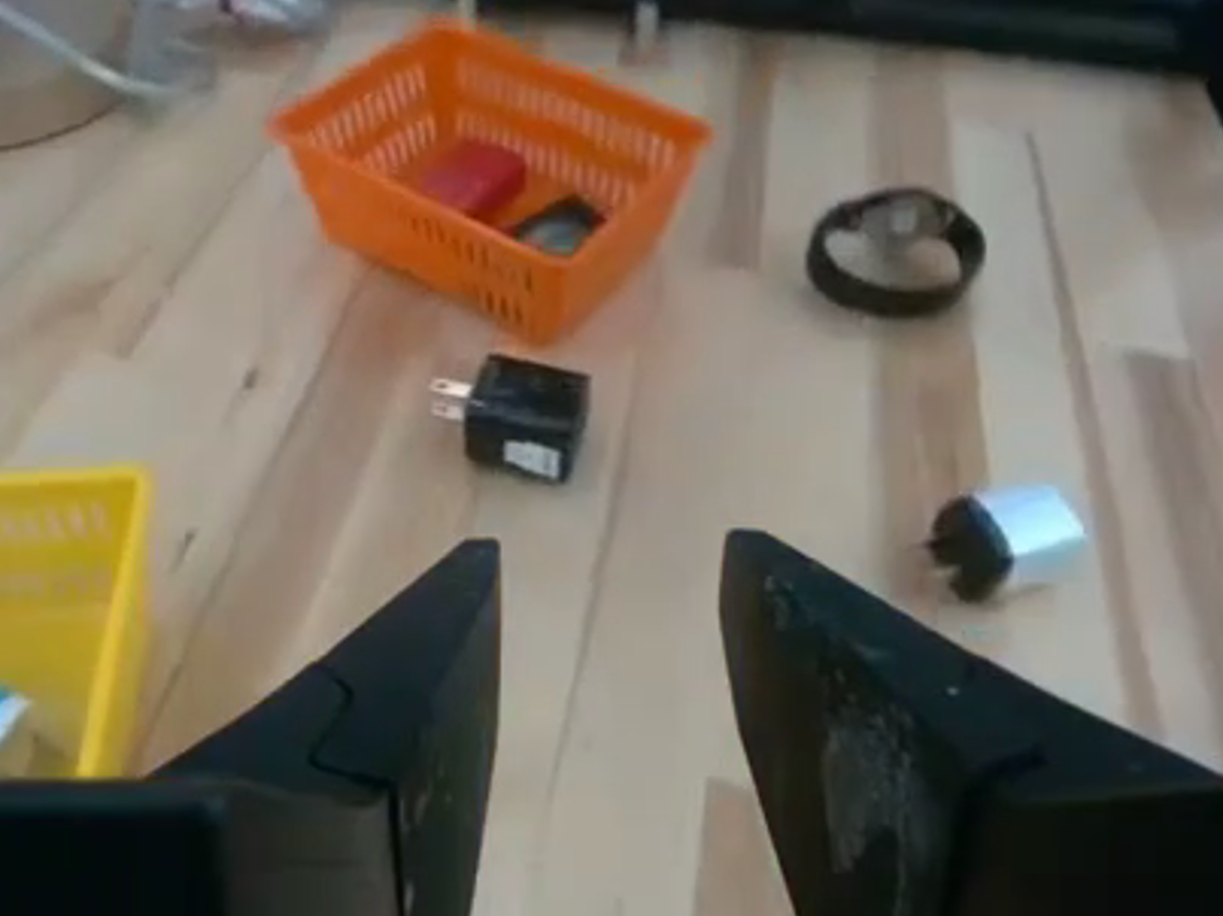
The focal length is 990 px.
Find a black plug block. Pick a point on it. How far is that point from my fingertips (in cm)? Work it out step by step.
Where the fingertips would meet: at (622, 582), depth ≈ 11.0 cm
Black plug block: at (526, 417), depth ≈ 33.4 cm
Forward = object depth - fingertip depth = 33.4 - 11.0 = 22.4 cm
Right of the fingertips ≈ -1.2 cm
Down from the fingertips ≈ -1.7 cm
Straight-line distance = √(forward² + right² + down²) = √(22.4² + (-1.2)² + (-1.7)²) = 22.5 cm
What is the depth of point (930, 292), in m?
0.40
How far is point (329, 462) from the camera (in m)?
0.36
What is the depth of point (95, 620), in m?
0.31
